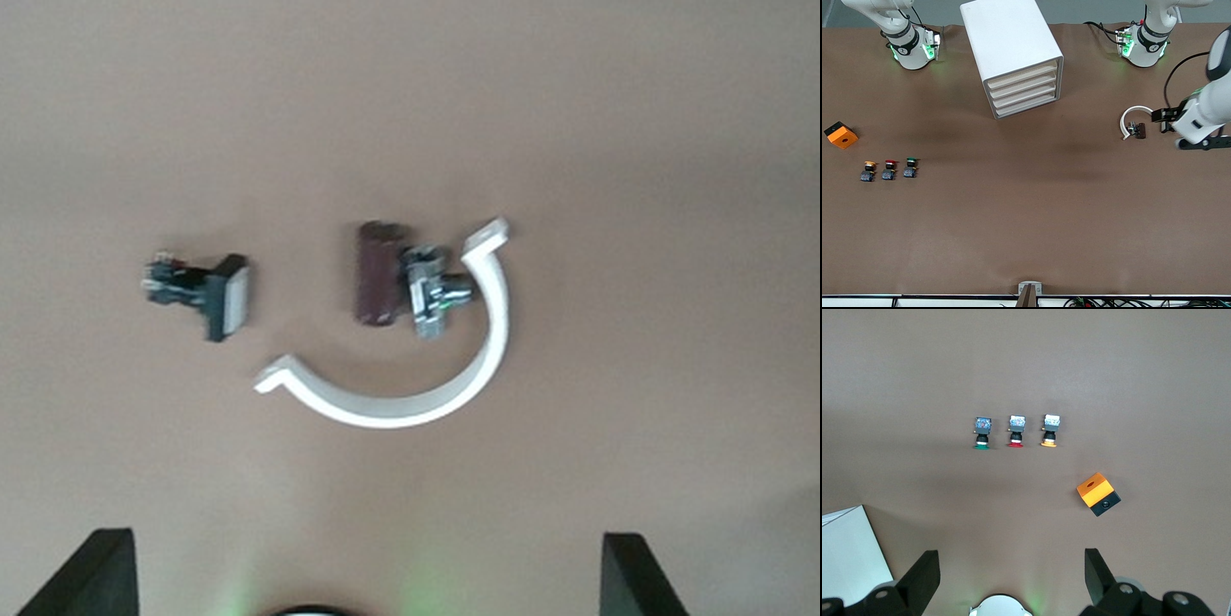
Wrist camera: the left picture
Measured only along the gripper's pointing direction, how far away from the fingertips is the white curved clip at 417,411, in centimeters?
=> About 37.3 cm.
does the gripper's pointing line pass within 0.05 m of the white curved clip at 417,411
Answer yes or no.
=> no
